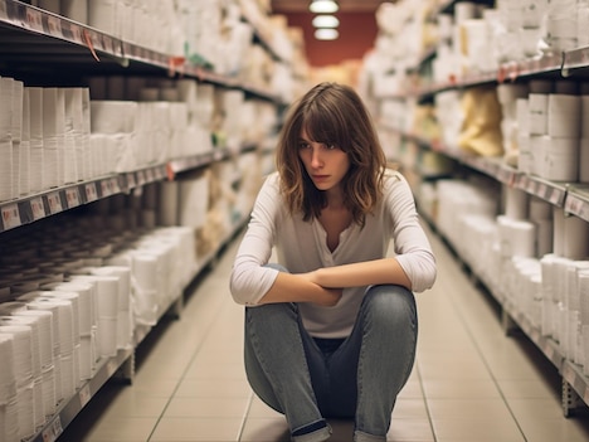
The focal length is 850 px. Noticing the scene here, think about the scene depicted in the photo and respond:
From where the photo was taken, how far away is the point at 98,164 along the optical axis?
3051 mm

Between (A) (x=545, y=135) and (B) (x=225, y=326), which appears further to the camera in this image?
(B) (x=225, y=326)

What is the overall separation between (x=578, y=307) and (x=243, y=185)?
15.9 feet

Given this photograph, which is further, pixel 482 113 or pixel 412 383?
pixel 482 113

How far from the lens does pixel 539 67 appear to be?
10.8 ft

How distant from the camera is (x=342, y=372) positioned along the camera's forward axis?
2.58 metres

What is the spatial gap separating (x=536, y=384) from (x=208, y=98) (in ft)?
8.90

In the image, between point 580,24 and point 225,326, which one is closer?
point 580,24

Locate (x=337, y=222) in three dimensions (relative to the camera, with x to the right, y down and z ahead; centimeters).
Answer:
(14, 0, 267)

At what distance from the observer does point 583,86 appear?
356 centimetres

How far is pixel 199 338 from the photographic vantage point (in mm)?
4005

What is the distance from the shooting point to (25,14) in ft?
6.83

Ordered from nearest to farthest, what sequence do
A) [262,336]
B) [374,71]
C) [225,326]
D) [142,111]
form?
[262,336] < [142,111] < [225,326] < [374,71]

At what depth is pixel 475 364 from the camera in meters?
3.55

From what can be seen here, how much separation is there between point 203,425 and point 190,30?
2449mm

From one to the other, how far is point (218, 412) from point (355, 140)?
112cm

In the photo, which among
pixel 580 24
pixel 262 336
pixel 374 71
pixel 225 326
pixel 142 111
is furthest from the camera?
pixel 374 71

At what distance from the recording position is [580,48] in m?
2.72

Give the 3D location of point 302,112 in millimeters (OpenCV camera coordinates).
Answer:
(24, -316, 2482)

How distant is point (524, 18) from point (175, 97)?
1733 millimetres

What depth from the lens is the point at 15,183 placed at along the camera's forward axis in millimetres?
2219

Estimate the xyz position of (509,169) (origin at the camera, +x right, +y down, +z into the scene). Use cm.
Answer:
(99, -24, 388)

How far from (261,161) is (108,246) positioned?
5621 mm
